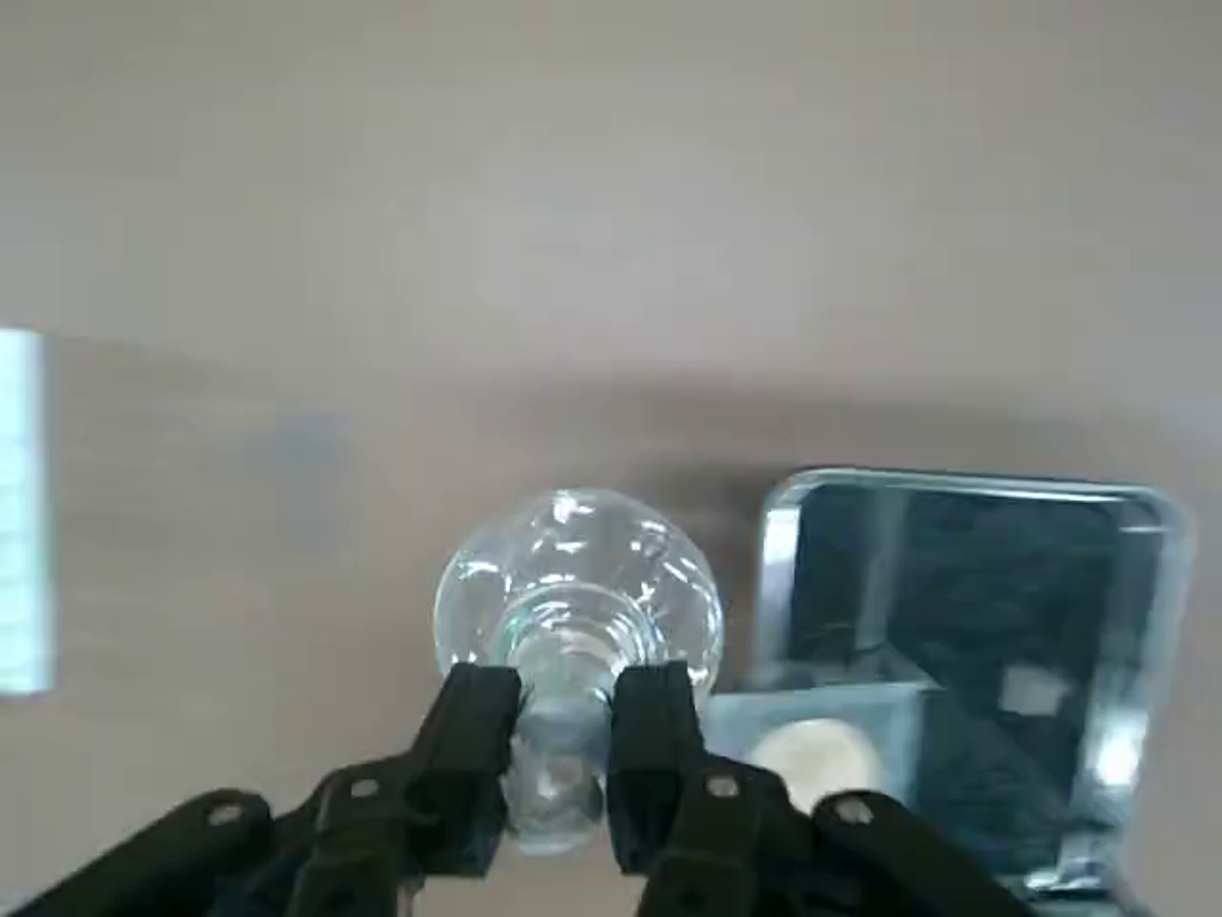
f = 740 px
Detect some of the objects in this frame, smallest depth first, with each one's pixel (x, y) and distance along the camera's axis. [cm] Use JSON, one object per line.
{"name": "clear glass container", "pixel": [1003, 646], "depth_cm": 39.7}
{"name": "white round object", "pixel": [816, 761], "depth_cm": 40.3}

